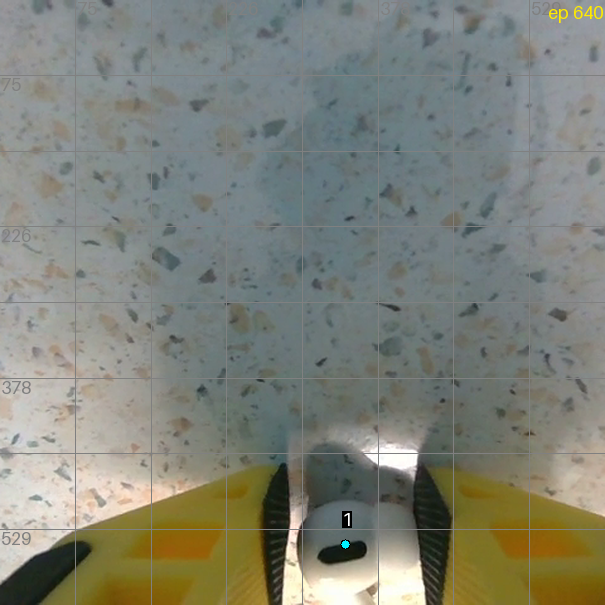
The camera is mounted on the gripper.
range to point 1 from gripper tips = 1.2 centimeters
